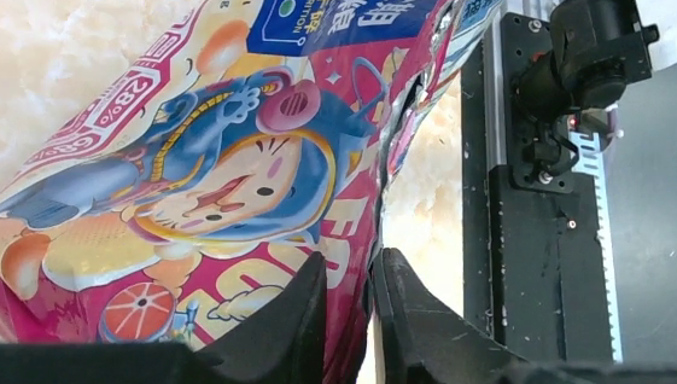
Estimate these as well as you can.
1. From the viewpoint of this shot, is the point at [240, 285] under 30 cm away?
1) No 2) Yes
2
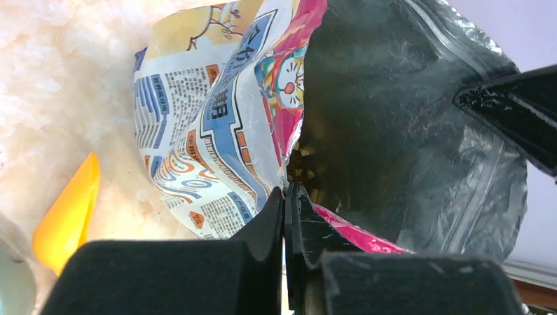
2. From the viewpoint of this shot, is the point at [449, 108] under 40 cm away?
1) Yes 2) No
1
